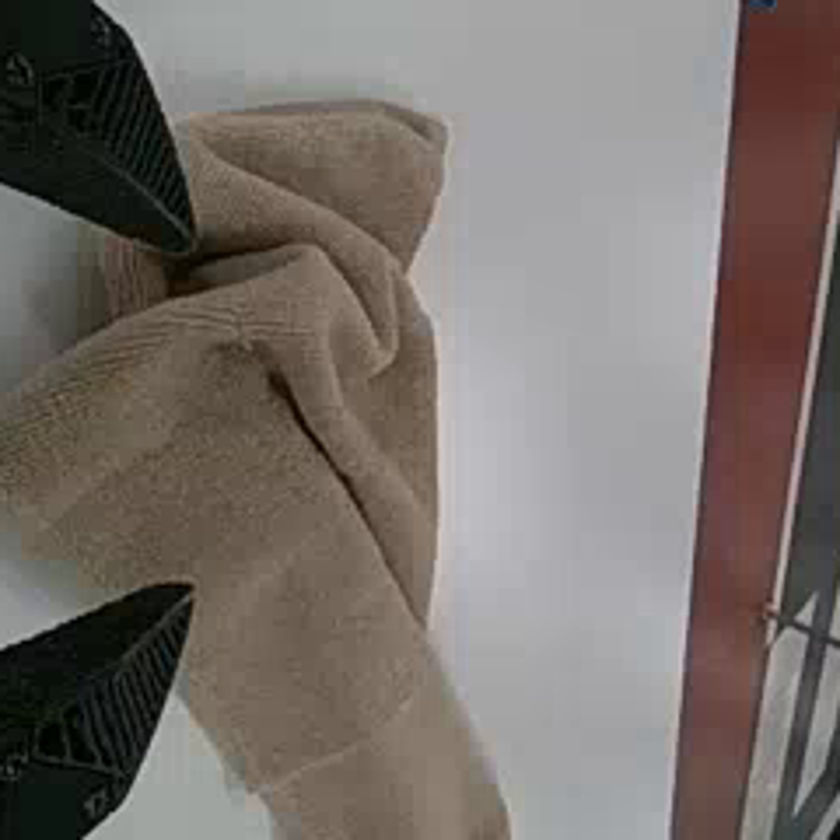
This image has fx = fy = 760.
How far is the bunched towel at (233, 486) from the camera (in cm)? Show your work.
Physical span ≈ 16.8 cm
Endpoints: (11, 507), (436, 468)
Apparent span = √((436 − 11)² + (507 − 468)²) = 427 px
Distance from the camera = focal length × physical span ÷ apparent span = 760 × 16.8 ÷ 427 = 29.9 cm
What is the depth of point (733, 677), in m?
3.451
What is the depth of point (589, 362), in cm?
47.8
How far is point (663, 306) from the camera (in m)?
0.525
